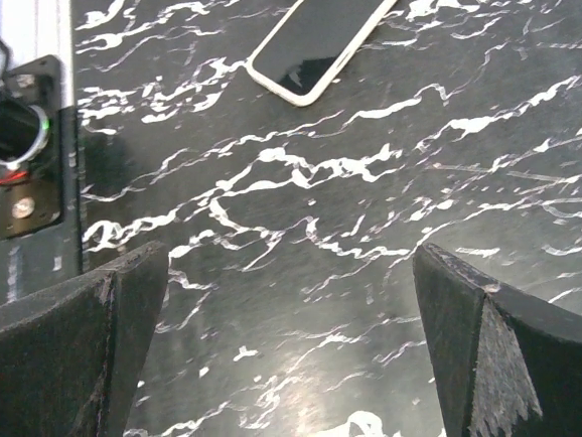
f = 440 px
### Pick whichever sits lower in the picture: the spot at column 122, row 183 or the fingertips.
The fingertips

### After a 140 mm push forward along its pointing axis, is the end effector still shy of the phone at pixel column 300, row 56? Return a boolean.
True

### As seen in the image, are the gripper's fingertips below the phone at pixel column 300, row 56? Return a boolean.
True

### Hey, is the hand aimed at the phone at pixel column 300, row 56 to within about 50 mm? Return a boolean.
False

